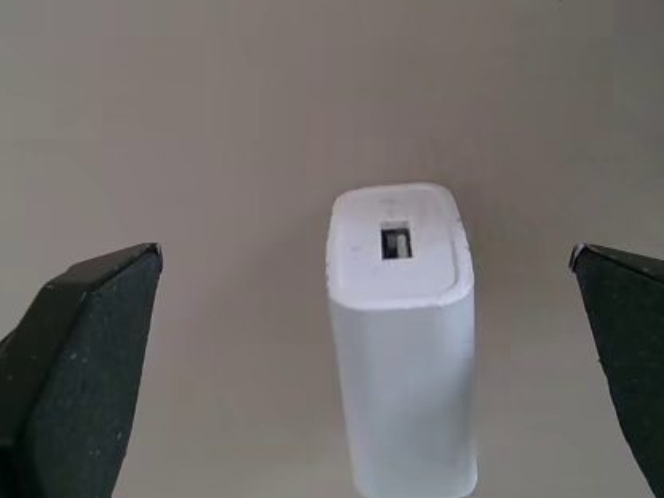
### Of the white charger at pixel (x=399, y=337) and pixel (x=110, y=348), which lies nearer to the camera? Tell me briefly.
Pixel (x=110, y=348) is the nearer one.

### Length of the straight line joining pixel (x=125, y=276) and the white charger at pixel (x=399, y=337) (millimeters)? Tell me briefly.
My estimate is 43 millimeters.

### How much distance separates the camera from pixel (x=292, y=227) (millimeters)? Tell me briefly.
Roughly 133 millimeters.

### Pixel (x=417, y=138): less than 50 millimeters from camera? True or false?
false

